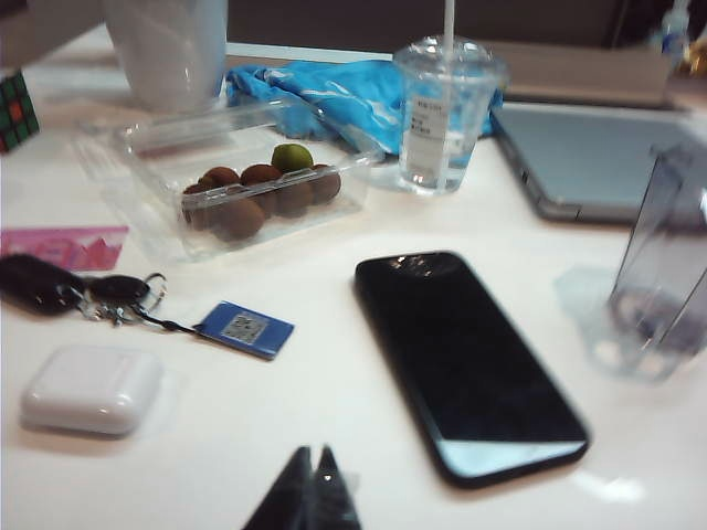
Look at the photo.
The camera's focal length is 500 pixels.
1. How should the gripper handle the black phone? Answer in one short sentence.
Grip it gently by its long edges and avoid pressing on the screen.
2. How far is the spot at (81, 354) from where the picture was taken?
24.5 centimeters.
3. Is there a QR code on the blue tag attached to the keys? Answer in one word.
Yes
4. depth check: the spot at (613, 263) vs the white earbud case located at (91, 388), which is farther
Looks like the spot at (613, 263).
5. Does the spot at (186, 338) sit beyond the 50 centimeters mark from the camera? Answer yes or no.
No
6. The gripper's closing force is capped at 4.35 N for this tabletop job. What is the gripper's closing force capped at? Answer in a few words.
4.35 N
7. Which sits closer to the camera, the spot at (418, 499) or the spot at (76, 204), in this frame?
The spot at (418, 499) sits closer.
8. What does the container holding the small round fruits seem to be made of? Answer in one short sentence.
It seems to be made of thin, clear plastic.
